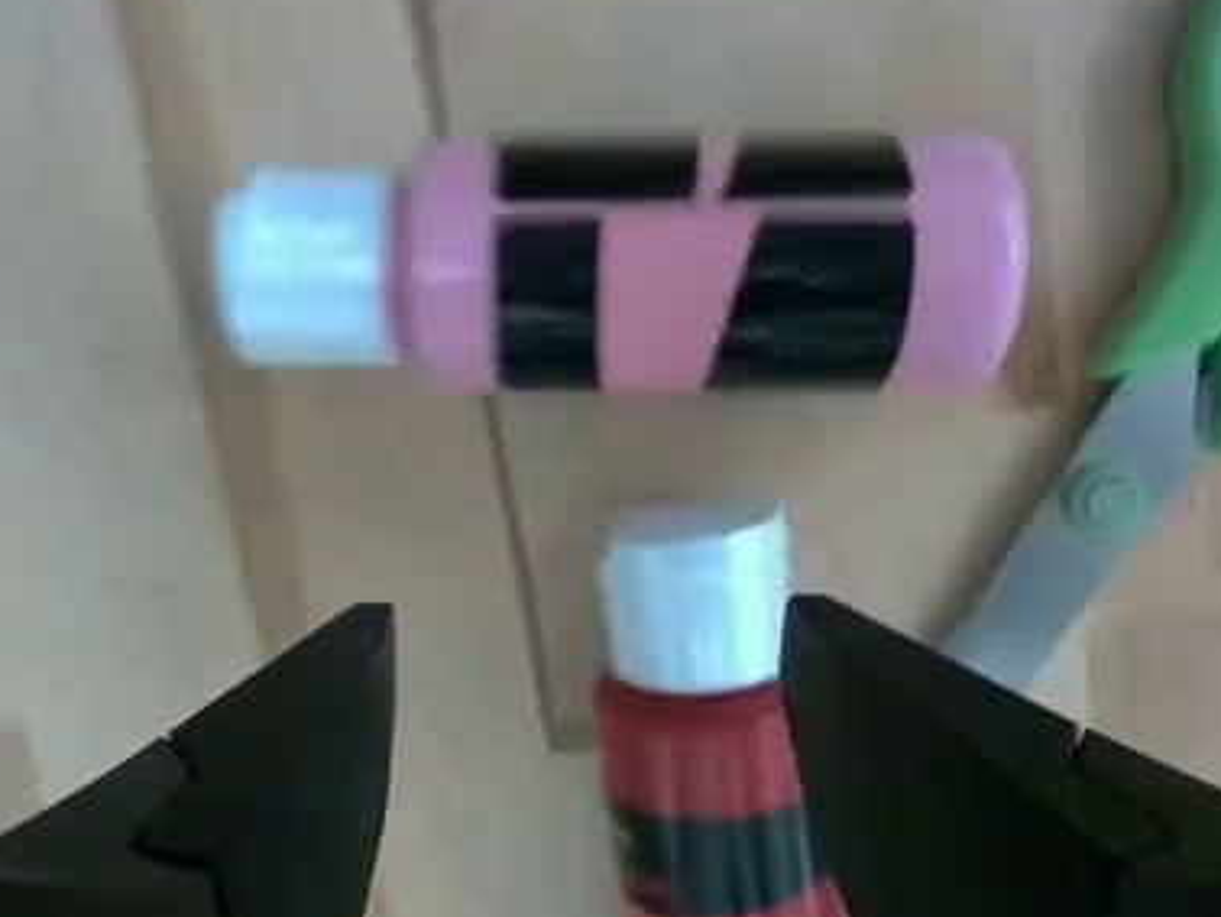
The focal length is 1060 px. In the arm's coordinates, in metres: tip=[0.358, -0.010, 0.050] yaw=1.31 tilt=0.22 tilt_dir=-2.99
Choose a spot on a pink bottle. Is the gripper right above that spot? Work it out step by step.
Pink bottle: pixel (723, 260)
Where the gripper would land: (610, 575)
Offset right in the image ≈ 0.013 m
Offset up in the image ≈ 0.042 m
Image right, in the arm's axes = (cos(yaw), sin(yaw)) = (cos(1.31), sin(1.31)) = (0.258, 0.966)
Image up, in the arm's axes = (-sin(yaw), cos(yaw)) = (-0.966, 0.258)
Move = offset right × image right + offset up × image up = 0.013 × (0.258, 0.966) + 0.042 × (-0.966, 0.258) = (-0.037, 0.023) m
Target = tip + move = (0.358, -0.010) + (-0.037, 0.023) = (0.321, 0.013) m
Distance to move = √((-0.037)² + 0.023²) = 0.044 m
Lined up (within 0.02 m)? 0.044 ≥ 0.02, so no
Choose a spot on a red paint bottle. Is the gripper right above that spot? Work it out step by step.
Red paint bottle: pixel (704, 779)
Where the gripper would land: (610, 575)
Offset right in the image ≈ 0.013 m
Offset up in the image ≈ -0.026 m
Image right, in the arm's axes = (cos(yaw), sin(yaw)) = (cos(1.31), sin(1.31)) = (0.258, 0.966)
Image up, in the arm's axes = (-sin(yaw), cos(yaw)) = (-0.966, 0.258)
Move = offset right × image right + offset up × image up = 0.013 × (0.258, 0.966) + (-0.026) × (-0.966, 0.258) = (0.028, 0.006) m
Target = tip + move = (0.358, -0.010) + (0.028, 0.006) = (0.386, -0.004) m
Distance to move = √(0.028² + 0.006²) = 0.029 m
Lined up (within 0.02 m)? 0.029 ≥ 0.02, so no
